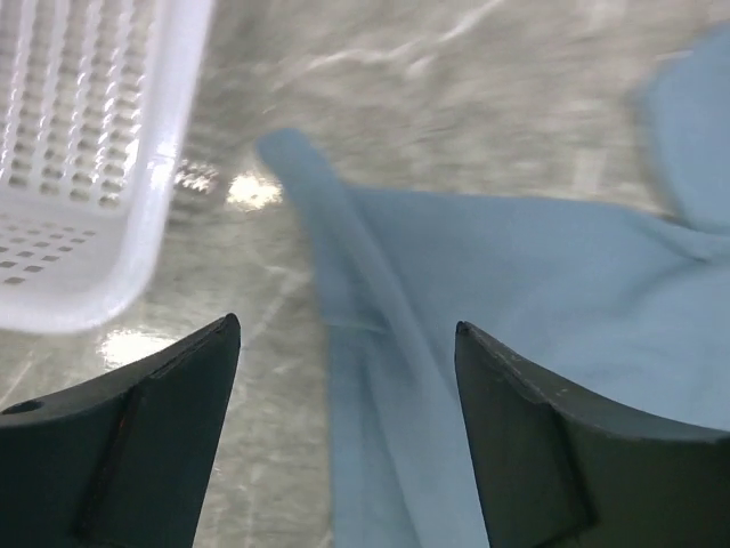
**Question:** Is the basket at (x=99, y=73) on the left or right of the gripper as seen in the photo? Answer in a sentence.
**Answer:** The lateral correction needed for the basket is to the left.

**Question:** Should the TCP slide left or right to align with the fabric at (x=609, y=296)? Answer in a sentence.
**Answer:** The fabric at (x=609, y=296) lies to the gripper's right.

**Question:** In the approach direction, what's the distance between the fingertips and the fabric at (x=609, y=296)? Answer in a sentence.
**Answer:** The fingertips would draw level with the fabric at (x=609, y=296) after a forward move of 12.6 cm.

